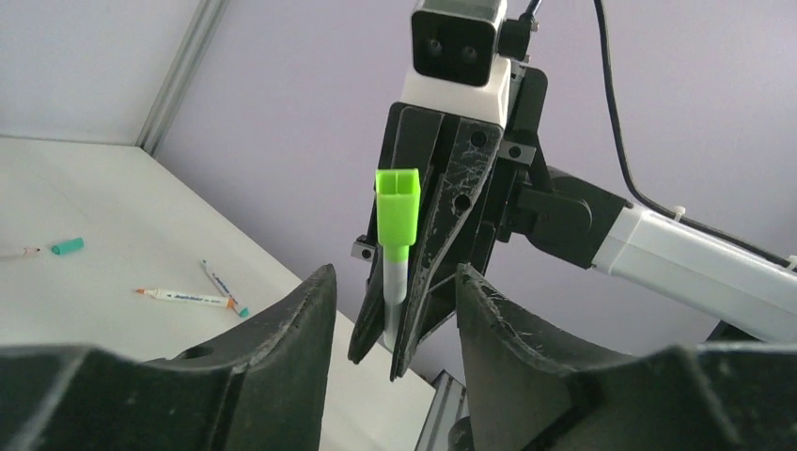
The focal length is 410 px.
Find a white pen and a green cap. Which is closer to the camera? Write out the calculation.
White pen: at (214, 301), depth ≈ 52.6 cm
Green cap: at (397, 180), depth ≈ 12.1 cm
Comparison: 12.1 < 52.6
Closer to the camera: green cap
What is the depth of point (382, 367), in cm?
62.5
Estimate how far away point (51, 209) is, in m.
0.49
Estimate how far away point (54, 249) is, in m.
0.44
